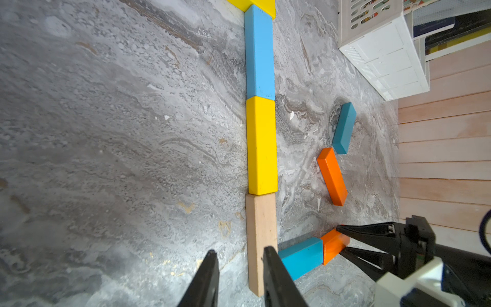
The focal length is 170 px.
Using the gripper's own axes, the move from the fingertips to the blue block at (258, 21) is 2 centimeters right, 12 centimeters up and 15 centimeters forward.
In the wrist camera view, aligning the jaws with the long yellow block at (259, 107) takes a move of 2 centimeters right and 5 centimeters up.
Lining my fingers up with the orange block at (326, 159) takes a sideways move of 12 centimeters right.
Along the tool axis, the orange block at (326, 159) sits beyond the tool tip by 16 centimeters.
